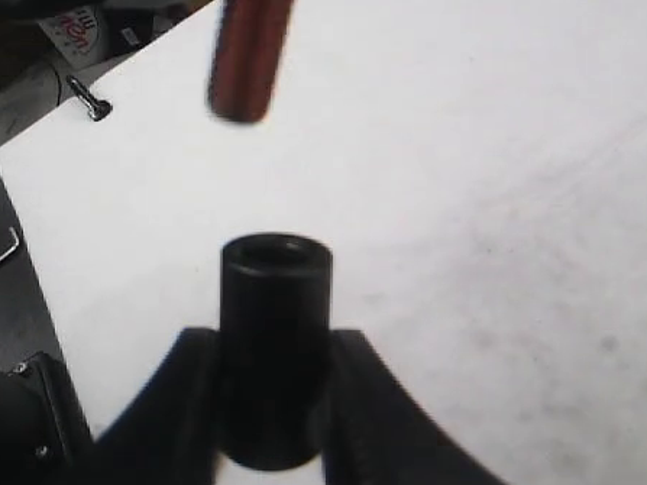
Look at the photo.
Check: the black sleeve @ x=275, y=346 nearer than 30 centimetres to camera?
yes
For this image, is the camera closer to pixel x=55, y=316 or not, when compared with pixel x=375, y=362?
no
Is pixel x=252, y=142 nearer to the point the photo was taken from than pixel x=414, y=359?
no
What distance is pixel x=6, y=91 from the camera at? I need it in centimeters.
205.8 centimetres
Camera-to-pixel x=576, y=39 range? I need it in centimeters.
51.1 centimetres
